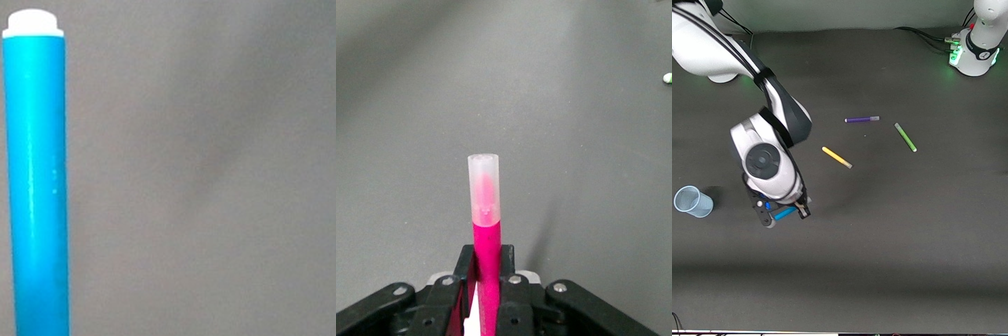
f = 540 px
which nearer the marker located at [38, 218] vs the surface at [130, 176]: The marker located at [38, 218]
camera depth of the surface at [111, 76]: 0.320 metres
farther item, the surface at [47, 236] vs the surface at [69, 194]: The surface at [69, 194]
measured distance the marker located at [38, 218] to the surface at [69, 194]: 0.195 metres
